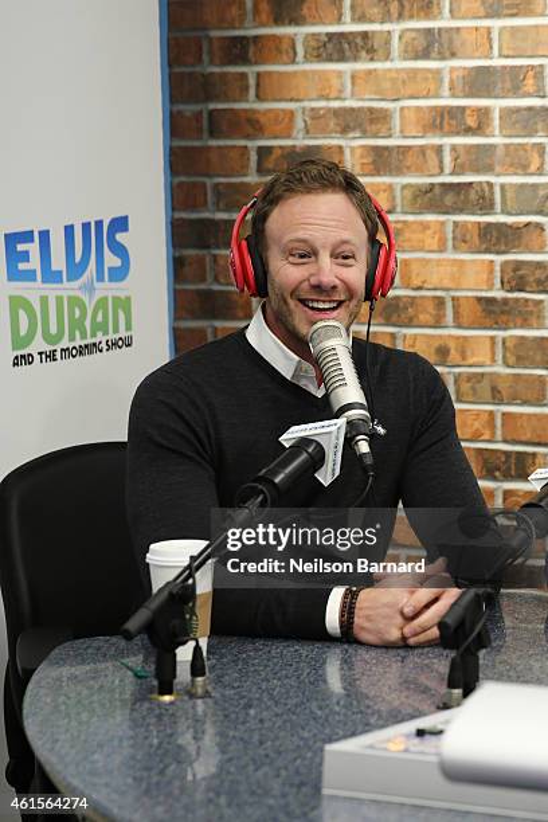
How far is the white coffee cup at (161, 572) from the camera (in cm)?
294.6
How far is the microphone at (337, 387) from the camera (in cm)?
304.3
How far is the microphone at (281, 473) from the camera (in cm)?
287.6
